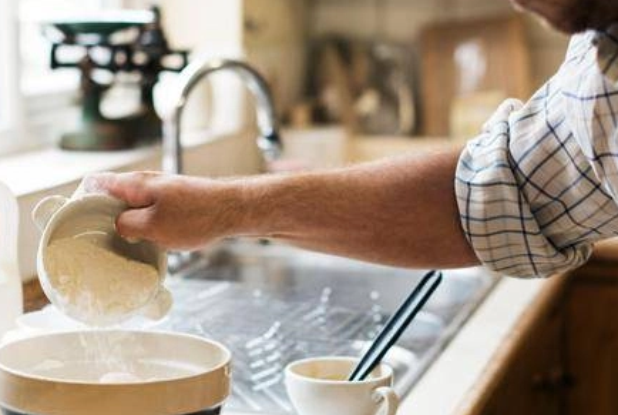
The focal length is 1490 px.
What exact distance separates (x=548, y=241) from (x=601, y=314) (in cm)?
141

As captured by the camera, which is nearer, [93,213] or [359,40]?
[93,213]

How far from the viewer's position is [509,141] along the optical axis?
1.68 metres

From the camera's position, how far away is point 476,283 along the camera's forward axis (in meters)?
2.56

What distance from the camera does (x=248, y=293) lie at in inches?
96.0

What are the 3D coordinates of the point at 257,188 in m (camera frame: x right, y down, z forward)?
(-0.06, -0.02, 1.69)

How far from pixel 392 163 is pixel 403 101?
190 cm

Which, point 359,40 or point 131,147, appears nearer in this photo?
point 131,147

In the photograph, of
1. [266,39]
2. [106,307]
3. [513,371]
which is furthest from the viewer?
[266,39]

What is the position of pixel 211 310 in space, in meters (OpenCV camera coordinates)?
(-0.15, 0.16, 2.30)

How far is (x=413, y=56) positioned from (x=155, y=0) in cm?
81

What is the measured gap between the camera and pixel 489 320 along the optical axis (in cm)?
229

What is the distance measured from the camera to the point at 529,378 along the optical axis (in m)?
2.50

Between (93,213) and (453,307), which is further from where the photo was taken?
(453,307)

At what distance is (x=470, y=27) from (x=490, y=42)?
7 centimetres

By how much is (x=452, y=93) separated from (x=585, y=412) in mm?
904

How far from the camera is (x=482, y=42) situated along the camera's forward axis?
3.62 meters

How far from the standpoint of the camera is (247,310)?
2.32 meters

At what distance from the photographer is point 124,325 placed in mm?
1827

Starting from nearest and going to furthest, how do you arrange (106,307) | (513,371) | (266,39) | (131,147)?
1. (106,307)
2. (513,371)
3. (131,147)
4. (266,39)

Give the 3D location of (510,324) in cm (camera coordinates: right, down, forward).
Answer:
(30, 18, 225)

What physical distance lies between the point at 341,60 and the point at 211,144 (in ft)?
2.88

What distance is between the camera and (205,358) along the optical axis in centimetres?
156
